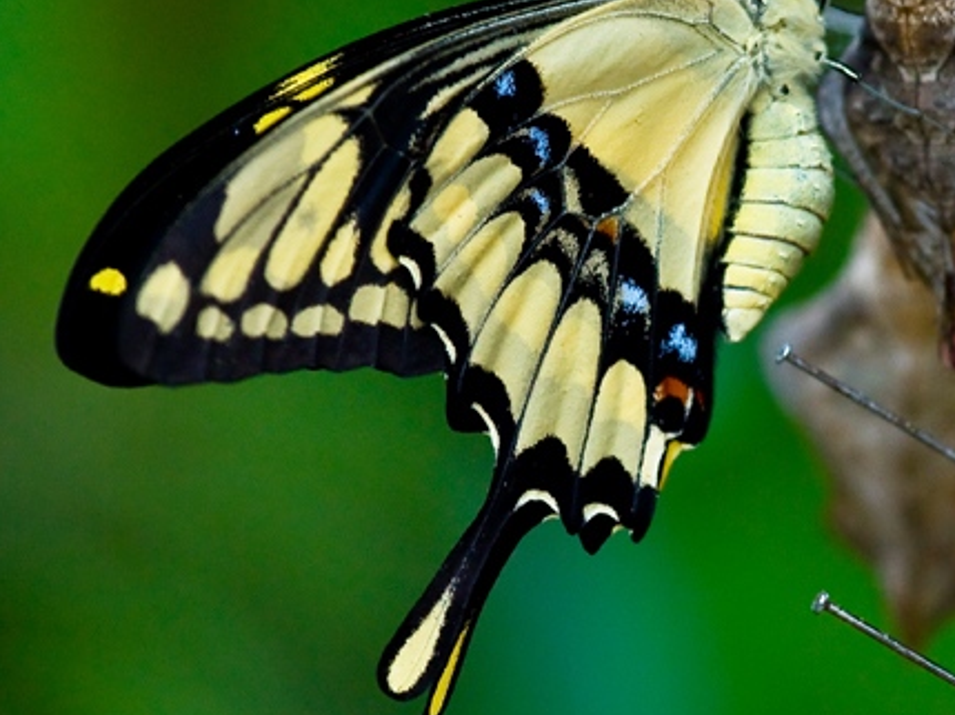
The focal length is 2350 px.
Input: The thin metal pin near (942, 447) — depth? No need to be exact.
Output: 17 cm.
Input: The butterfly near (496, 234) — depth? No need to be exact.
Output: 19 cm.
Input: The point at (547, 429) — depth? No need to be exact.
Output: 19 cm.
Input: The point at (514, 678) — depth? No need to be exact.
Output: 26 cm.
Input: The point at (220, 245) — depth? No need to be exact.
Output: 18 cm.
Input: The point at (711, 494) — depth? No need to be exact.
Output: 25 cm.
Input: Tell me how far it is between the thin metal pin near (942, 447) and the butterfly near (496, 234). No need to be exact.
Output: 4 cm.
